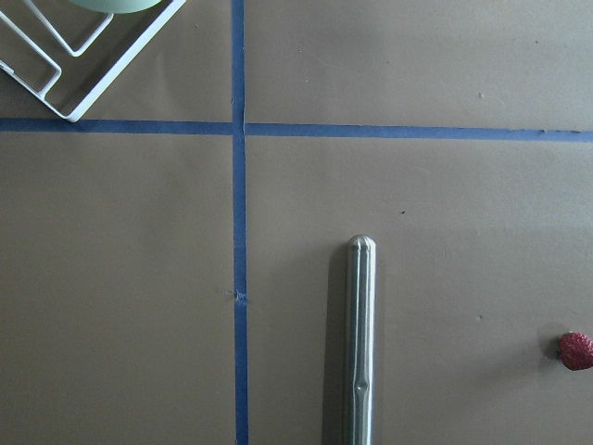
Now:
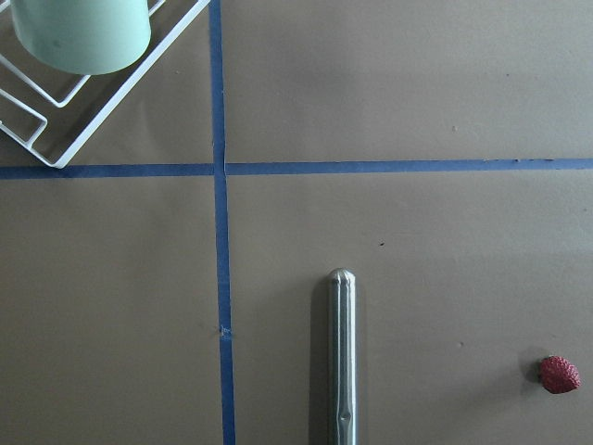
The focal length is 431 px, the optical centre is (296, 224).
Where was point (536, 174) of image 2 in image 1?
[562, 146]
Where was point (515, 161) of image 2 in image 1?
[541, 132]
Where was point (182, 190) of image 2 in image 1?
[199, 149]
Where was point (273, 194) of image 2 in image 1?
[293, 156]
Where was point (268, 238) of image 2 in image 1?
[286, 202]
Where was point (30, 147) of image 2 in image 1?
[42, 98]
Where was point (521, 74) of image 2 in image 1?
[550, 42]
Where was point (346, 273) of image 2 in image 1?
[366, 239]
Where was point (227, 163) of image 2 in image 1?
[246, 123]
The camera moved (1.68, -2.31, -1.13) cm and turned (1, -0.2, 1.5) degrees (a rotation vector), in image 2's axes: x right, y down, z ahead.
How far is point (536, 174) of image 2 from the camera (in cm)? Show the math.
Match in image 1: (562, 146)
Lens distortion: small
With the camera's turn undone = (562, 146) rotated by (-1, 0.2, -1.5) degrees = (561, 147)
Parallax in y = 147 - 174 = -27 px
Pixels from centre = 147 - 224 = -77 px
Depth = (focal length · move down - pixels from centre · move ahead) / parallax = (431 · (-2.31) - (-77) · (-1.13)) / (-27) = (-995.61 - 87.01) / (-27) = -1082.62 / (-27) = 40.1 cm
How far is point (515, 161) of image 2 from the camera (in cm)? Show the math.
Match in image 1: (541, 132)
Lens distortion: small
With the camera's turn undone = (541, 132) rotated by (-1, 0.2, -1.5) degrees = (540, 133)
Parallax in y = 133 - 161 = -28 px
Pixels from centre = 133 - 224 = -91 px
Depth = (focal length · move down - pixels from centre · move ahead) / parallax = (431 · (-2.31) - (-91) · (-1.13)) / (-28) = (-995.61 - 102.83) / (-28) = -1098.44 / (-28) = 39.2 cm
